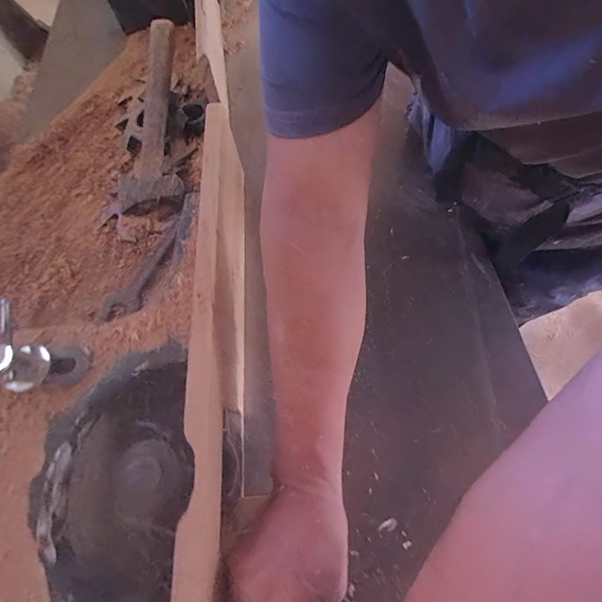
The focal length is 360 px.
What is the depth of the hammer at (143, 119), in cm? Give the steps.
Opposite edges: (174, 25), (119, 237)
Physical span across the line of sight ≈ 31.7 cm
Span in pixels = √((174 - 119)² + (237 - 25)²) = 219 px
Depth = focal length × physical span / span in pixels = 360 × 31.7 / 219 = 52.1 cm
